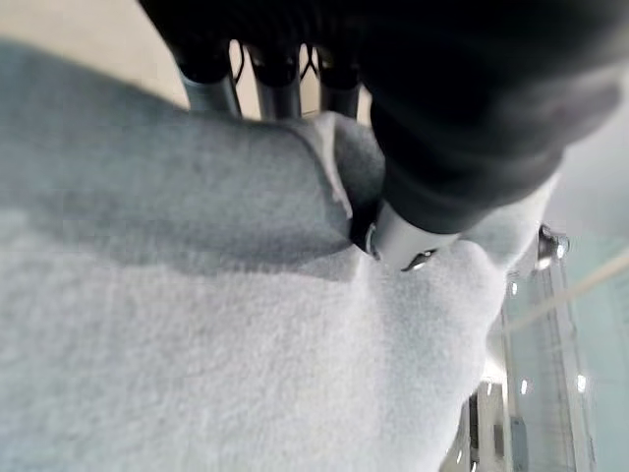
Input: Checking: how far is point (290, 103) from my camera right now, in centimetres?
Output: 12.7 cm
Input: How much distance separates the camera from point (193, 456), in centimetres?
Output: 7.9 cm
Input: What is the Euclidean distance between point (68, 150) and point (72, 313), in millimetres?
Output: 38 mm
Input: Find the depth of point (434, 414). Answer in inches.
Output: 4.7 in
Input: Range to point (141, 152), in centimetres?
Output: 7.8 cm
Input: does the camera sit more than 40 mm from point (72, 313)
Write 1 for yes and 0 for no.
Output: 1
